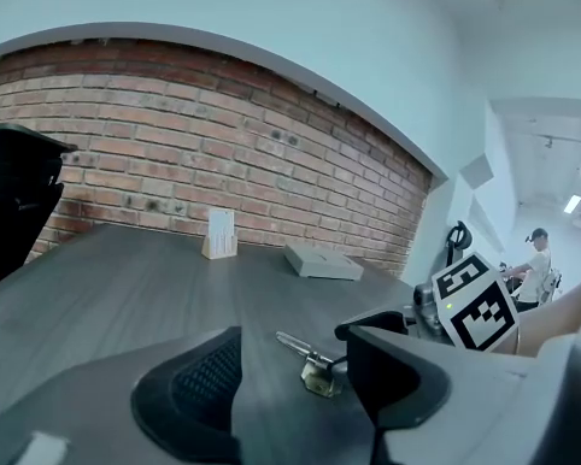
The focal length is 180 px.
For point (248, 286) versus the clip located at (321, 372), the deeper object is point (248, 286).
The z-distance from the camera to point (415, 333) is 15 centimeters.
For point (288, 87) versus point (307, 411), the deeper object is point (288, 87).
The distance of point (307, 411) from the clip located at (321, 372) is about 6 centimeters.
Of point (446, 172) and point (332, 109), the one sitting further away is point (446, 172).
The estimated distance from point (394, 233) to point (415, 333) is 104 centimeters.
The camera is separated from point (394, 233) by 105 centimeters.
distance from point (248, 286) to point (446, 172) is roughly 134 centimeters
